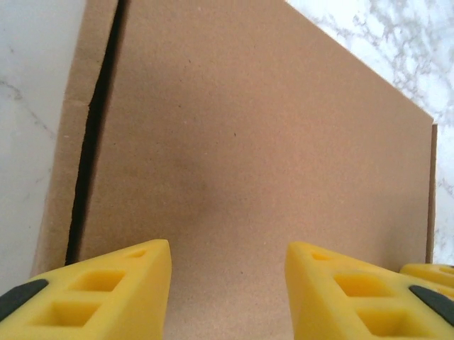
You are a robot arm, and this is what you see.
[INFO] forward reach from the gripper tips to the box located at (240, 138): 7.5 centimetres
[INFO] wrist-cam end effector alignment to the box: Right 0.5 centimetres, up 1.1 centimetres
